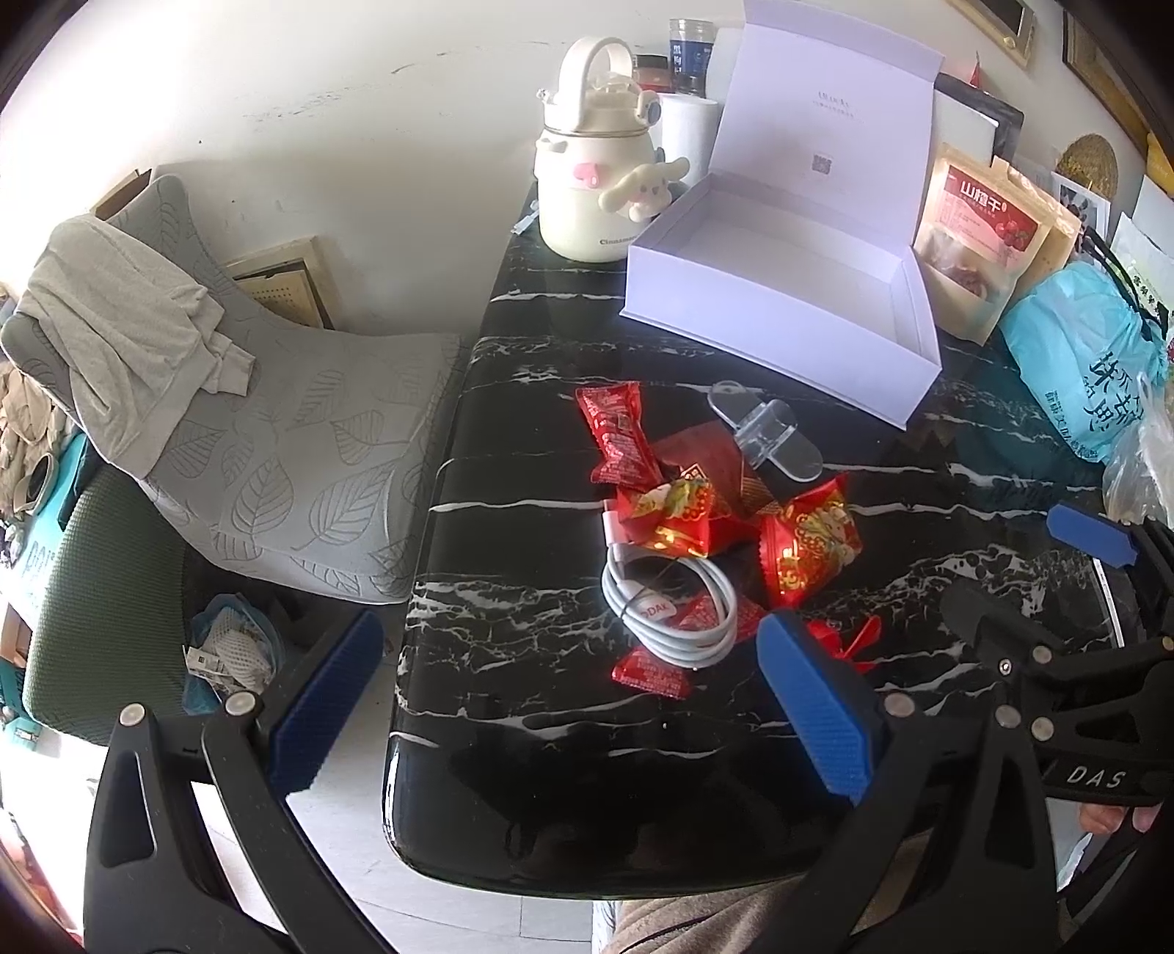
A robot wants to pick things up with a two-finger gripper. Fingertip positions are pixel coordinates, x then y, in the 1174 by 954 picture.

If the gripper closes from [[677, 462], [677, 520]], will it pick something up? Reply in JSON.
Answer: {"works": false, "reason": "finger_hits_object"}

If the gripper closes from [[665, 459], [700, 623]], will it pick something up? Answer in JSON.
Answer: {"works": true}

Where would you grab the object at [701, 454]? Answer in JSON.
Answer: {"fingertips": [[671, 578], [767, 468]]}

